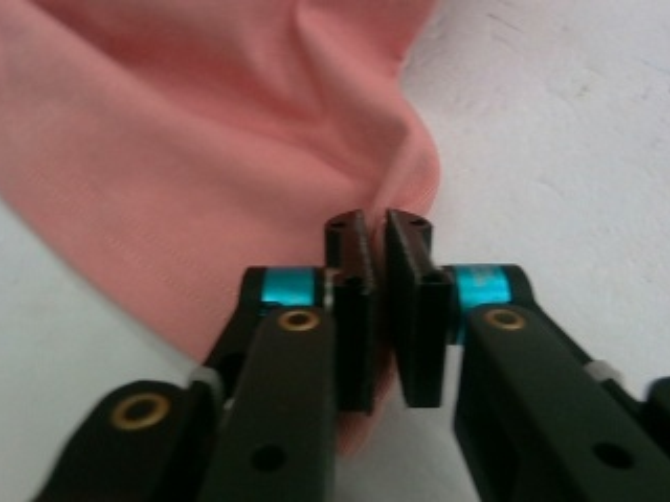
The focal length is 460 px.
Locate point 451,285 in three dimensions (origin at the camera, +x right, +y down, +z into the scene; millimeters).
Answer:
(19, 6, 75)

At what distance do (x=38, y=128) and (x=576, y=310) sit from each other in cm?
14.5

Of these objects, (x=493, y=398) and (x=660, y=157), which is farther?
(x=660, y=157)

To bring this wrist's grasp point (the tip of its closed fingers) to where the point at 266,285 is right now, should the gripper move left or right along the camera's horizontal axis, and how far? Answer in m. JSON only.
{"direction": "left", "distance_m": 0.019}

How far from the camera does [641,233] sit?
12.3cm

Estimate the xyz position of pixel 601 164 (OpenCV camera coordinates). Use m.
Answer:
(0.079, -0.026, 0.134)

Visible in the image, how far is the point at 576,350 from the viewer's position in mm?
69

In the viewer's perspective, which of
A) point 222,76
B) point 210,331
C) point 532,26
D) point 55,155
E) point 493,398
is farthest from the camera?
point 532,26

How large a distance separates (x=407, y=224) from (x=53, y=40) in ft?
0.378

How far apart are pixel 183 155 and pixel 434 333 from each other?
0.077m

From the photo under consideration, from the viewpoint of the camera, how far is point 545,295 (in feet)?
0.372

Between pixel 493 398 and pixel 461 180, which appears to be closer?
pixel 493 398

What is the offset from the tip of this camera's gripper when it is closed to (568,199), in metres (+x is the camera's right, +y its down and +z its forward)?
(0.058, -0.021, 0.015)

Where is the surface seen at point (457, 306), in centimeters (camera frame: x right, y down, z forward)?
(2.1, 1.0, 7.9)

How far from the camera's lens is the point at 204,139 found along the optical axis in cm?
11.8

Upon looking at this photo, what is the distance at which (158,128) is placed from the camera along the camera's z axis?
118mm

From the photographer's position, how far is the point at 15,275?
11.2 cm

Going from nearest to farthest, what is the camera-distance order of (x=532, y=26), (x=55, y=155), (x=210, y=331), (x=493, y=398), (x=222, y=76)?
(x=493, y=398), (x=210, y=331), (x=55, y=155), (x=222, y=76), (x=532, y=26)

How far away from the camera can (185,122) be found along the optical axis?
0.121 m

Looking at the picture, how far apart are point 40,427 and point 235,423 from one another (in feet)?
0.233

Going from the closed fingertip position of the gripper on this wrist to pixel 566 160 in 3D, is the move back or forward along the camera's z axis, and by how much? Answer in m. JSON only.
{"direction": "forward", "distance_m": 0.022}

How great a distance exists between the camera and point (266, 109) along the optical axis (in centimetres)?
13.2

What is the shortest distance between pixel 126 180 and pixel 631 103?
0.154 m

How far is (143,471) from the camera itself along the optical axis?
4.7 cm

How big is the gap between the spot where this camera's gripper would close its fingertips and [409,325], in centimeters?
3.5

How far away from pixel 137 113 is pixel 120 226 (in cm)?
3.5

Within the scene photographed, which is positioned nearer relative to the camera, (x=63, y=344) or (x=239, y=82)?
(x=63, y=344)
